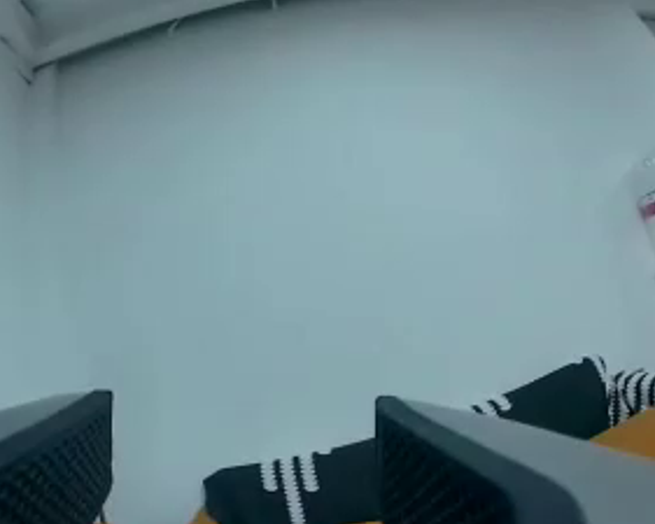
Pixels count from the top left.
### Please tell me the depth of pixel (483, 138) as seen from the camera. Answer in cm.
150.0 cm, roughly.

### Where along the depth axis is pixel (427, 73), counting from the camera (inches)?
It's 61.3 in away.

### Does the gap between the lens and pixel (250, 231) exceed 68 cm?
Yes.

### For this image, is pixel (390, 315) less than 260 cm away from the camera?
Yes.

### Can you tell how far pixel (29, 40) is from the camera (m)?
Roughly 1.183 m from the viewpoint.

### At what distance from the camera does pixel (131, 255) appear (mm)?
Close to 1222 mm.

